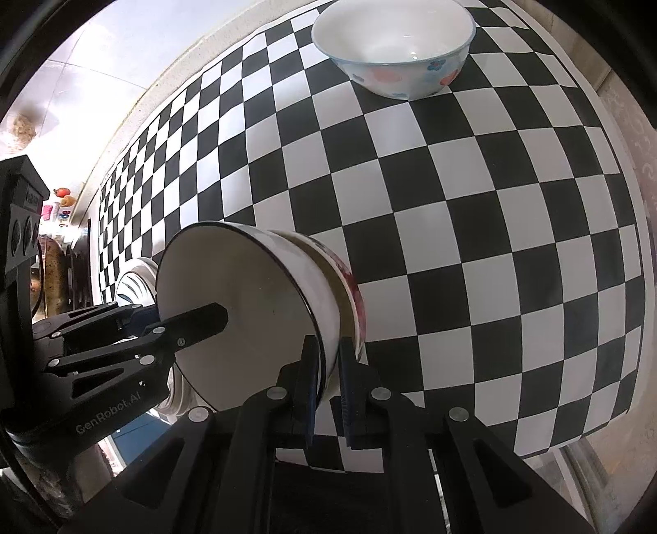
How much greater is the camera distance to the spot at pixel (297, 138) than to the spot at pixel (530, 212)?

Estimated 0.058 meters.

what is distance of the spot at pixel (350, 470) to the camera

0.184 meters or so.

Now determine: the spot at pixel (419, 416) or the spot at pixel (456, 375), which is farther from the camera?

The spot at pixel (456, 375) is further away.

